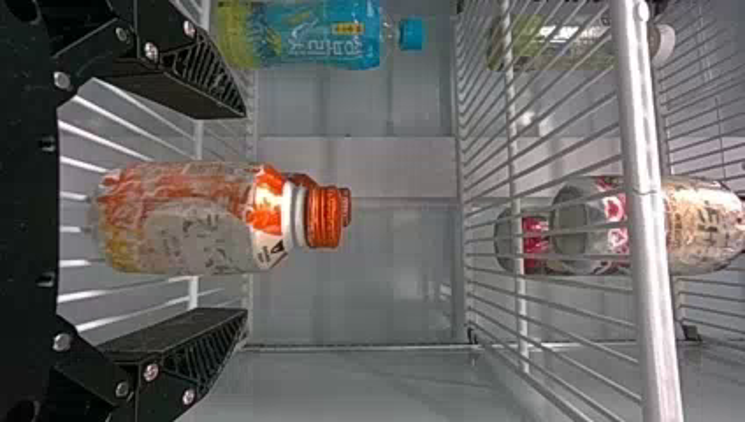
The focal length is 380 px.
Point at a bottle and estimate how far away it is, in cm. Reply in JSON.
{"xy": [192, 218], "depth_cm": 19.9}
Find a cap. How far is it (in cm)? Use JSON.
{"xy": [412, 25], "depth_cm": 38.3}
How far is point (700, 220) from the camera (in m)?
0.223
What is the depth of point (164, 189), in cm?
20.3
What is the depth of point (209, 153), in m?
0.480
